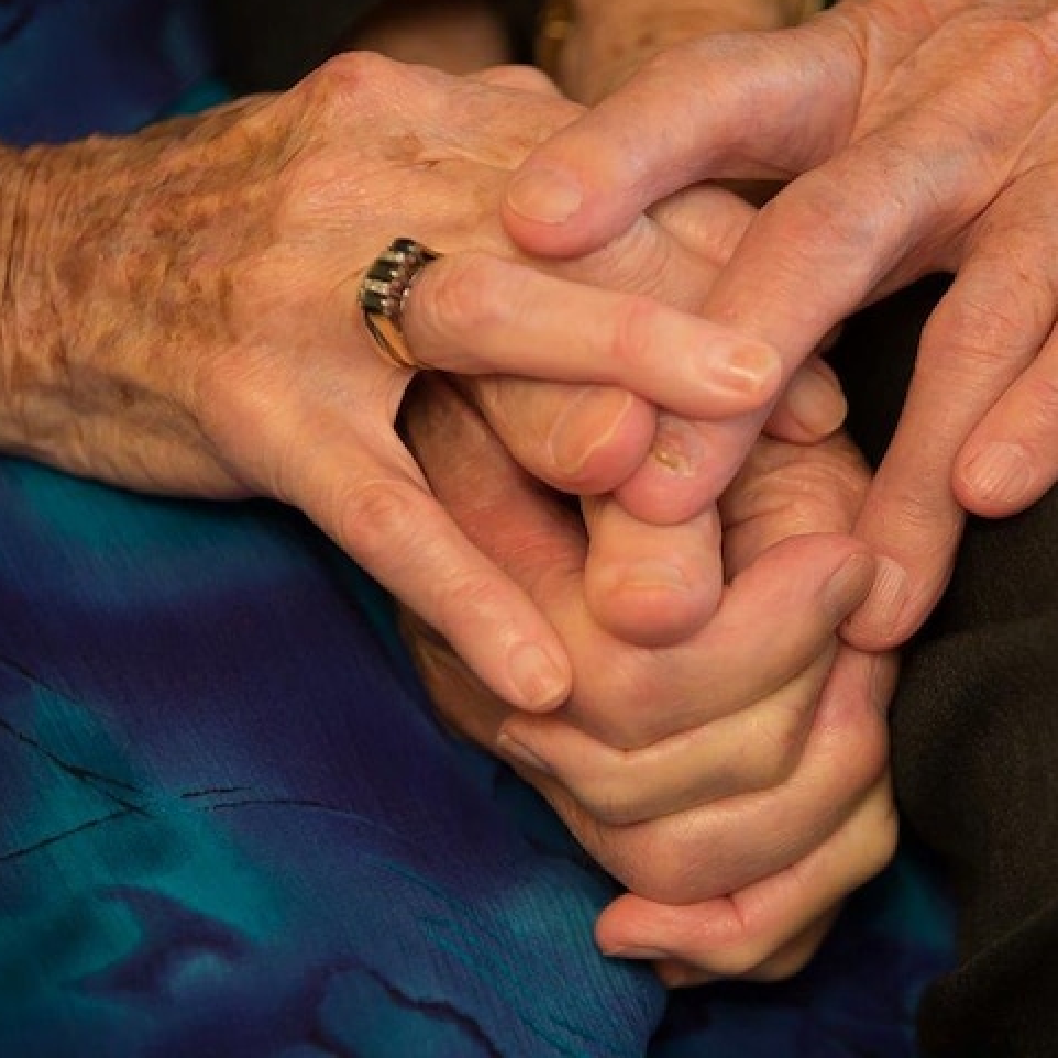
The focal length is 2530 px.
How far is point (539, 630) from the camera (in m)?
0.439
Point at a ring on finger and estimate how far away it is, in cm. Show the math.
Pixel: (392, 295)
Edges: (386, 357), (399, 238)
Span in pixels = sqrt((399 - 386)^2 + (357 - 238)^2) = 120 px
Physical span ≈ 2.1 cm
Distance = focal length * physical span / span in pixels = 2530 * 2.1 / 120 = 44.3 cm
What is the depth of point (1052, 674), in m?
0.445
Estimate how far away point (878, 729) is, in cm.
47.1
